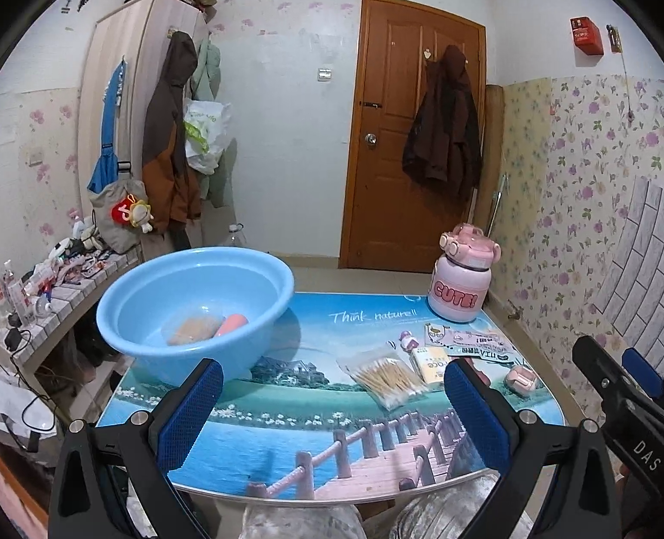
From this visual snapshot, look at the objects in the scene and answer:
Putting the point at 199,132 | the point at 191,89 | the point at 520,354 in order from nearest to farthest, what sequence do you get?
the point at 520,354, the point at 199,132, the point at 191,89

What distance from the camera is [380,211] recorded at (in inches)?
66.35

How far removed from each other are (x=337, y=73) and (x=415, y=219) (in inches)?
43.18

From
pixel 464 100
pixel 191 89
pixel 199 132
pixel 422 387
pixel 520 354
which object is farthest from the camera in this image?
pixel 464 100

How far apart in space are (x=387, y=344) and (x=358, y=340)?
43mm

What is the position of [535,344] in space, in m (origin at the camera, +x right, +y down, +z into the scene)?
(1.058, 0.375, 1.027)

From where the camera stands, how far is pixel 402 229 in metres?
1.74

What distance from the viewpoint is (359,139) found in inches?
58.41

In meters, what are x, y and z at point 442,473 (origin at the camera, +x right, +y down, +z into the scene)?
(0.104, 0.189, 0.175)

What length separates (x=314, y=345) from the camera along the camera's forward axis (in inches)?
13.63

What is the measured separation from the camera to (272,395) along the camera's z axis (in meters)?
0.26

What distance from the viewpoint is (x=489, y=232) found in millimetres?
1474

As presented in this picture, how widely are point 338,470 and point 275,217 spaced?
1639mm

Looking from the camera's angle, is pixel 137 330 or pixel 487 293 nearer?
pixel 137 330

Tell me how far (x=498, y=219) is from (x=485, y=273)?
4.598 feet

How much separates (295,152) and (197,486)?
5.409ft

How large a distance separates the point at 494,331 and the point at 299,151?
148.0 cm

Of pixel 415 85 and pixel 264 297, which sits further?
pixel 415 85

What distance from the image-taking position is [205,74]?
1063 millimetres

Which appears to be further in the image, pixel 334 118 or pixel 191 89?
pixel 334 118

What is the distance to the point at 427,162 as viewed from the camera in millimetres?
1372

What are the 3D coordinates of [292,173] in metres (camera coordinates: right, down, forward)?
(-0.247, -0.606, 1.571)

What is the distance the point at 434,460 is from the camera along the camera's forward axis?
190 mm
